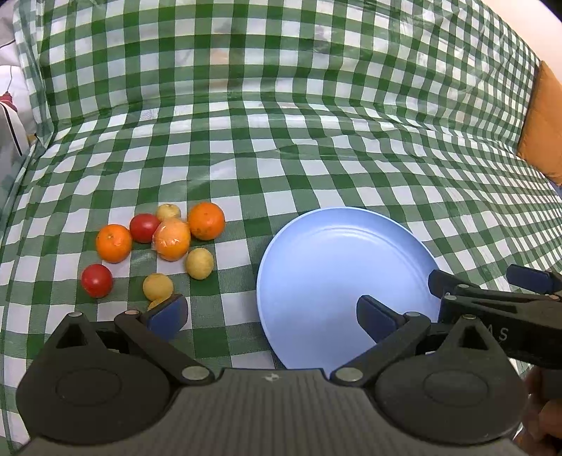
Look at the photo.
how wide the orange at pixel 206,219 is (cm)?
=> Something like 3.7 centimeters.
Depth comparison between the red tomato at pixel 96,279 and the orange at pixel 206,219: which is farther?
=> The orange, by depth.
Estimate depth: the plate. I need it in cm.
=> Somewhere near 25.9 centimeters.
